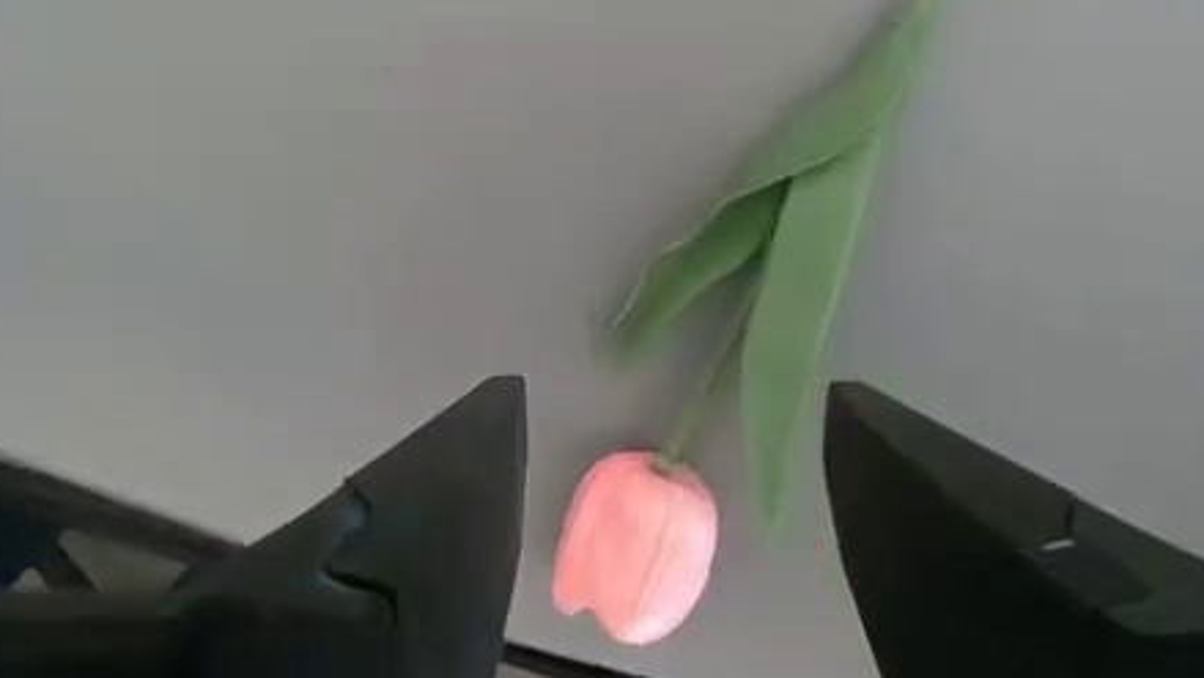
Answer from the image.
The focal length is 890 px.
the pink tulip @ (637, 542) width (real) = 37 mm
